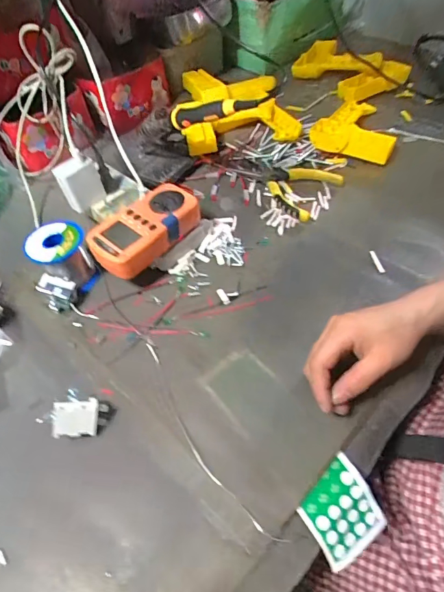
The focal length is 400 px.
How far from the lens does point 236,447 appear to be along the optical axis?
14.11 inches

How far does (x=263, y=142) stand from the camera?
0.637 m

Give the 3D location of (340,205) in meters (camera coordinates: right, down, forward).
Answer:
(0.157, -0.121, 0.534)

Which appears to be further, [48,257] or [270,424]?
[48,257]

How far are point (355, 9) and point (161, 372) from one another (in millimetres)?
841

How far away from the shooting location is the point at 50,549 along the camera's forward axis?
0.318 metres

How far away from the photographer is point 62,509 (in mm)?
336

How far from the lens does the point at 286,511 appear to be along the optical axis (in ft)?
1.068

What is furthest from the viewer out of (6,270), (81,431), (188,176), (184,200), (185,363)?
(188,176)

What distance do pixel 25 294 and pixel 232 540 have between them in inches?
14.28

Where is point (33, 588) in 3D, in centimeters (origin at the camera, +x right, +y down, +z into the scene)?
(-14.3, 22.1, 30.4)

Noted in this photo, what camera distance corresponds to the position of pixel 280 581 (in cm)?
31.0

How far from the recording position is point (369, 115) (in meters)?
0.647

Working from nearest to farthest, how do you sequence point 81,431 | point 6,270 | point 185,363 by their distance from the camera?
point 81,431
point 185,363
point 6,270

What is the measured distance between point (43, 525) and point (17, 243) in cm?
36.6

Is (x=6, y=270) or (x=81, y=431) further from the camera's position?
(x=6, y=270)

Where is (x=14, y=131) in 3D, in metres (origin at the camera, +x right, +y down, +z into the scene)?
(-0.304, -0.241, 0.588)

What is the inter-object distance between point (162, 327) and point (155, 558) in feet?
0.700

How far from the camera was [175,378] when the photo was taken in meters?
0.404

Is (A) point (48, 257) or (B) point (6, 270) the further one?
(B) point (6, 270)

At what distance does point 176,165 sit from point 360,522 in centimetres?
50.5

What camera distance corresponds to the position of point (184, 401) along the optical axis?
1.276 feet

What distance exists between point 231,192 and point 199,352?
0.867ft
